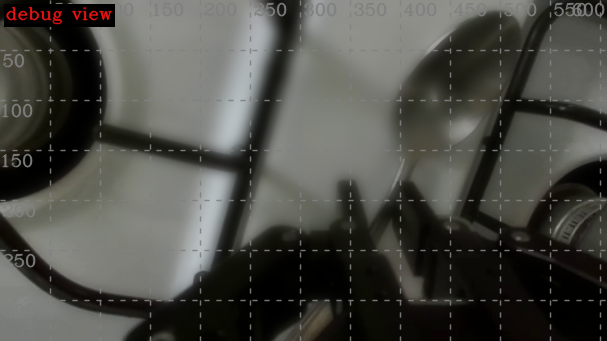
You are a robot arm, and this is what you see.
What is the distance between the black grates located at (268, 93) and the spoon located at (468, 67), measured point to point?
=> 0.080 m
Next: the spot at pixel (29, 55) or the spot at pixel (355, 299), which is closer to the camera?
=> the spot at pixel (355, 299)
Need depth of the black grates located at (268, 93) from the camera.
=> 0.165 m
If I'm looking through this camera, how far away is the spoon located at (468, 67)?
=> 0.163 m
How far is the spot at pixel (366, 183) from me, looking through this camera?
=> 0.183 m
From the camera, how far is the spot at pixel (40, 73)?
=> 0.159 m
